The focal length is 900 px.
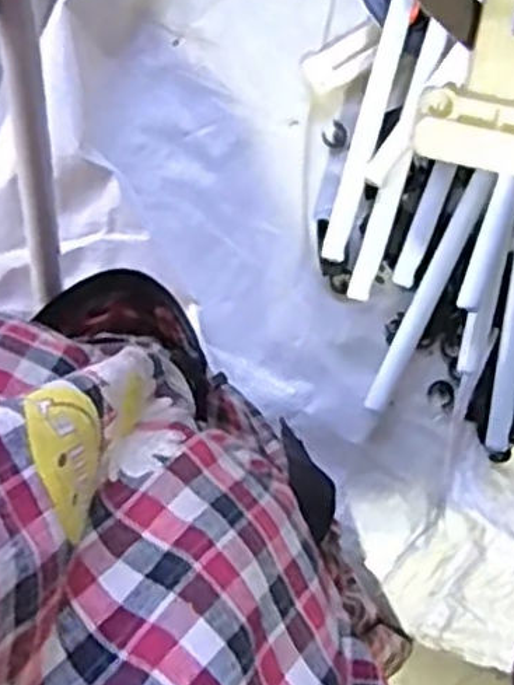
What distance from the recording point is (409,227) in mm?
643

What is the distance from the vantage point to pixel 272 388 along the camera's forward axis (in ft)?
2.152

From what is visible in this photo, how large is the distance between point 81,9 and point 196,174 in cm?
14.2

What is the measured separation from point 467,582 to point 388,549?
2.28 inches

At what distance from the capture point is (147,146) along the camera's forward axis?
26.63 inches

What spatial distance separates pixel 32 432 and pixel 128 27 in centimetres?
53.1

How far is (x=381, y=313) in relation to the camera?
2.178 ft

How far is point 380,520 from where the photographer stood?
653 mm

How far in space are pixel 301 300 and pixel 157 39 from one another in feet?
0.758

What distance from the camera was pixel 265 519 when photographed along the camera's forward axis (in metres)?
0.274

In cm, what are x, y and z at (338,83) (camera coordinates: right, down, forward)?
(6.2, -19.8, 66.6)

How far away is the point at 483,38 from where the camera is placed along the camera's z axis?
1.063 feet

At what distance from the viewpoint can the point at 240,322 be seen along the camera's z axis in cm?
67.0

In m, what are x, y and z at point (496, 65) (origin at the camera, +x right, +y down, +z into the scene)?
(0.091, -0.105, 0.324)

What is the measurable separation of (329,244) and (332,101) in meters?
0.130

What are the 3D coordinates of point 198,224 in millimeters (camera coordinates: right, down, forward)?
(-42, -90, 676)

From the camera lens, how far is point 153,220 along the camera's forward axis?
2.229ft
